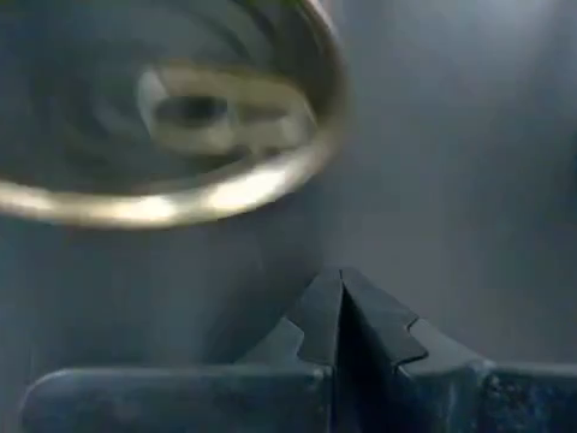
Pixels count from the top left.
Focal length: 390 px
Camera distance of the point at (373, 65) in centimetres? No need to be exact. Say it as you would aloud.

Thirteen centimetres.

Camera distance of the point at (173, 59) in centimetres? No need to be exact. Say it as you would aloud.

Thirteen centimetres.

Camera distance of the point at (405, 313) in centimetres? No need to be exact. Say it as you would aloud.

Seven centimetres.

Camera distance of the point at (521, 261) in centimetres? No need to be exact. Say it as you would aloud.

Twelve centimetres.

